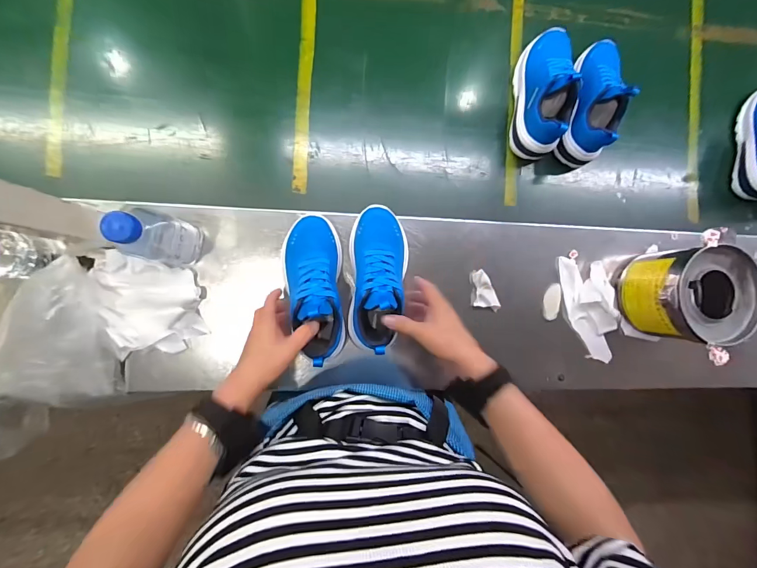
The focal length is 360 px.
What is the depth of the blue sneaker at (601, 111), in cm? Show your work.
Edges: (609, 39), (577, 168)
Real size across the view ≈ 21.0 cm
Size in pixels = √((609 - 577)² + (168 - 39)²) = 133 px
Depth = focal length × real size / size in pixels = 360 × 21.0 / 133 = 56.8 cm
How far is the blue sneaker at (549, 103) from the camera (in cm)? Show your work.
Edges: (550, 28), (540, 158)
Real size across the view ≈ 20.1 cm
Size in pixels = √((550 - 540)² + (158 - 28)²) = 130 px
Depth = focal length × real size / size in pixels = 360 × 20.1 / 130 = 55.7 cm
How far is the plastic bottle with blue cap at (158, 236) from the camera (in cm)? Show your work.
Edges: (99, 221), (203, 248)
Real size across the view ≈ 13.2 cm
Size in pixels = √((203 - 99)² + (248 - 221)²) = 107 px
Depth = focal length × real size / size in pixels = 360 × 13.2 / 107 = 44.4 cm
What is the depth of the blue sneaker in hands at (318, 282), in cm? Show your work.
Edges: (310, 215), (318, 367)
Real size across the view ≈ 20.9 cm
Size in pixels = √((318 - 310)² + (367 - 215)²) = 152 px
Depth = focal length × real size / size in pixels = 360 × 20.9 / 152 = 49.5 cm
